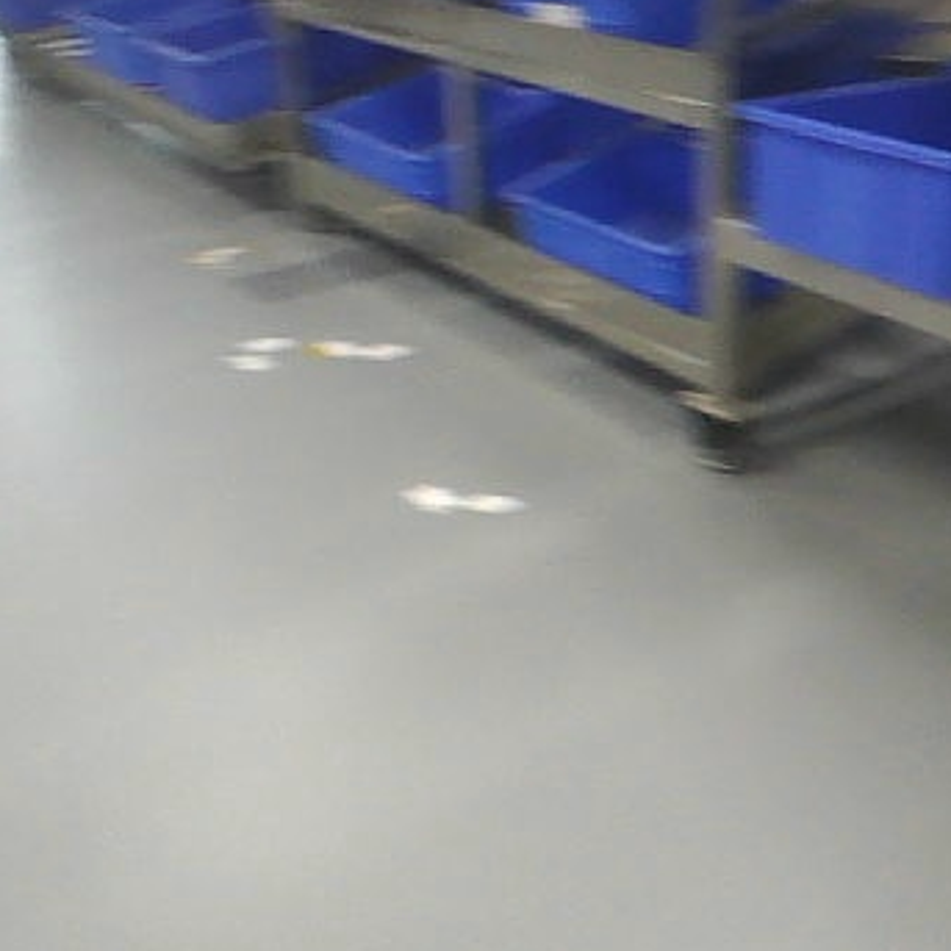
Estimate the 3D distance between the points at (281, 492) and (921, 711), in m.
0.969
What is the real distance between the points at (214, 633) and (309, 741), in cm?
25.5
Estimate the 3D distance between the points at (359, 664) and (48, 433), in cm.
82.4
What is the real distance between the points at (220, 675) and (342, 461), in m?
0.541
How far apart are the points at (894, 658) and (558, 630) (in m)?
0.399
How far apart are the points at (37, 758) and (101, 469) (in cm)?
66.1
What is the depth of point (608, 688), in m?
1.557
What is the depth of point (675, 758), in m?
1.436
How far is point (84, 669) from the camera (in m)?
1.621
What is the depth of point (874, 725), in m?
1.484
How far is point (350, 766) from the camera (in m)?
1.456
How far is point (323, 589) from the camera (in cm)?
175.5
